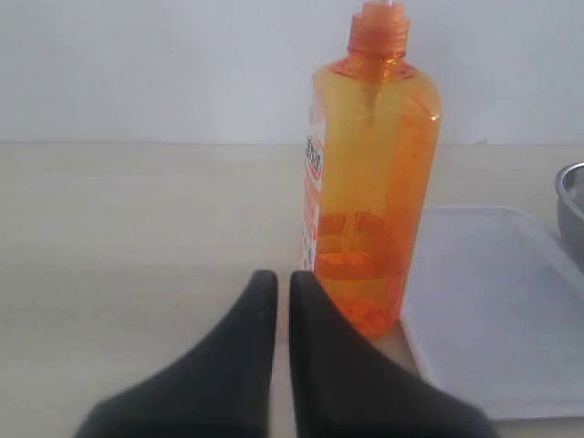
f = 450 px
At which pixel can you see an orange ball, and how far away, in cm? I can't see the orange ball here.
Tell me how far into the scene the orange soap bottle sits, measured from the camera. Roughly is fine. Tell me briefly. Its depth is about 28 centimetres.
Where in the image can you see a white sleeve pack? There isn't a white sleeve pack in this view.
